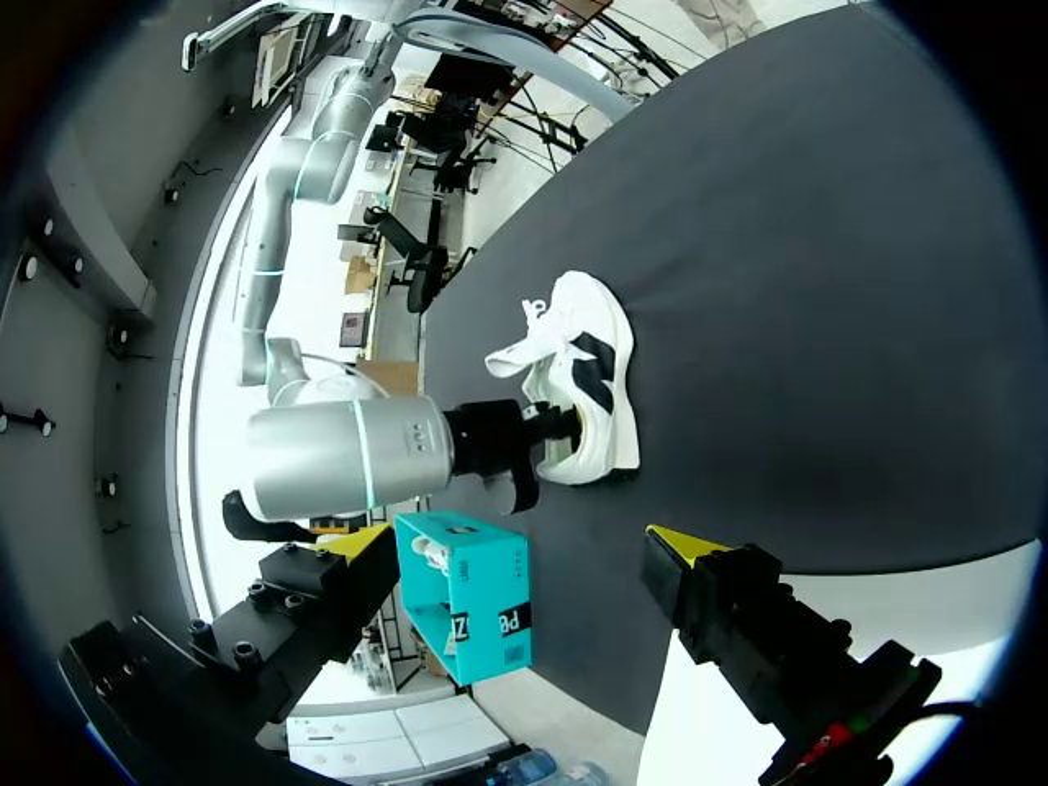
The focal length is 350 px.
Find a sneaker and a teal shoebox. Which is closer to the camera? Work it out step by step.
Sneaker: at (577, 351), depth: about 40.3 cm
Teal shoebox: at (470, 613), depth: about 50.3 cm
Comparison: 40.3 < 50.3
Answer: sneaker
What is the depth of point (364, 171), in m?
3.39
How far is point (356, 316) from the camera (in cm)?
300.1
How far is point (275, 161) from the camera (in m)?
0.38
